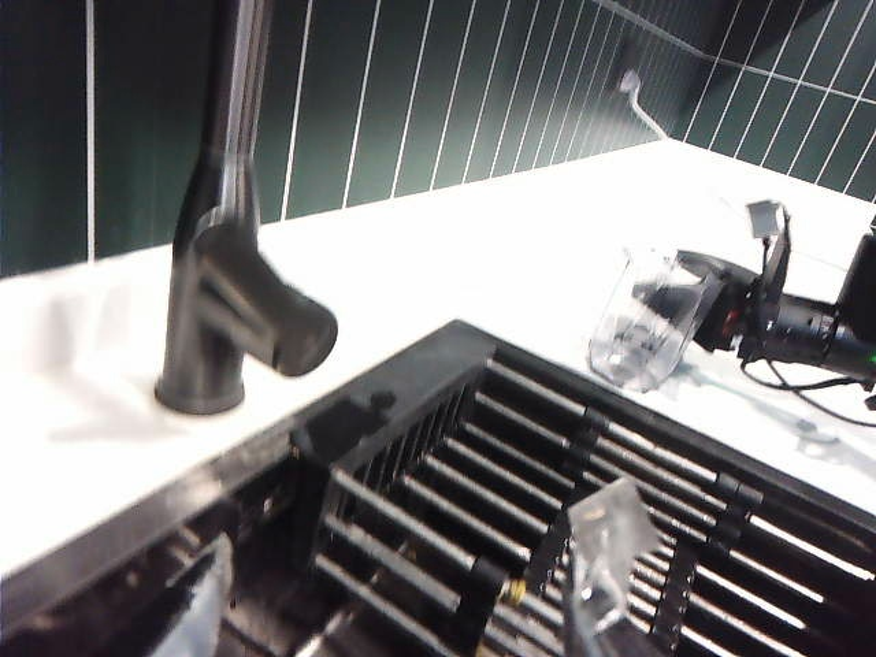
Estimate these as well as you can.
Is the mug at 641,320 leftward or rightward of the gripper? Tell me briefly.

Going by the photo, right.

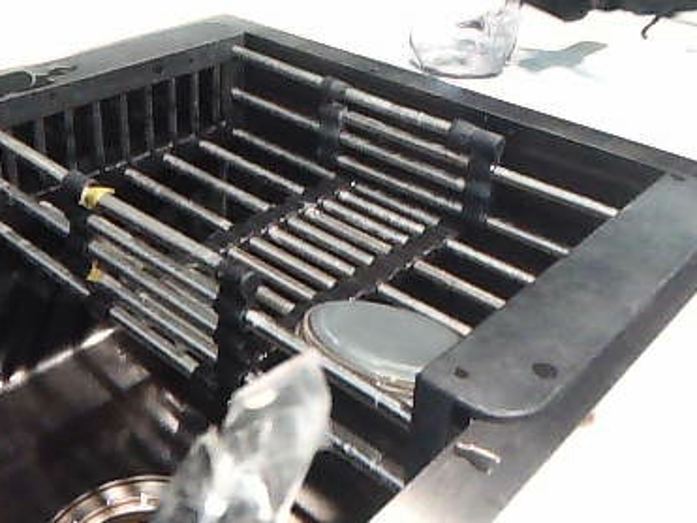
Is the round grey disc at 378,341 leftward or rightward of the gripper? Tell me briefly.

Going by the photo, right.

